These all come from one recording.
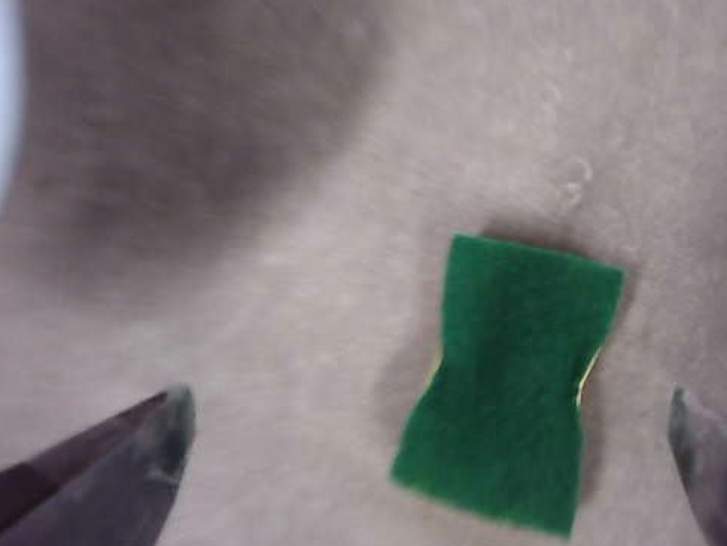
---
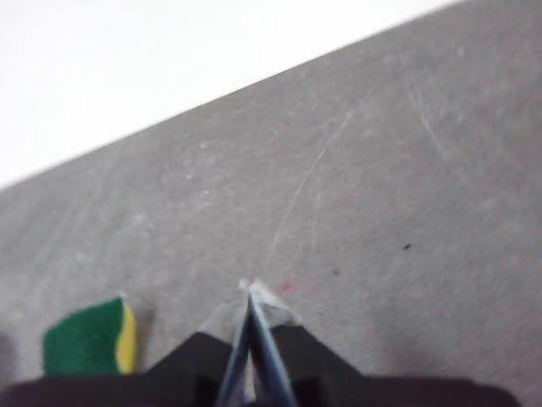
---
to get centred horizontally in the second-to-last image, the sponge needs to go left.
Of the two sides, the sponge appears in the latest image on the left.
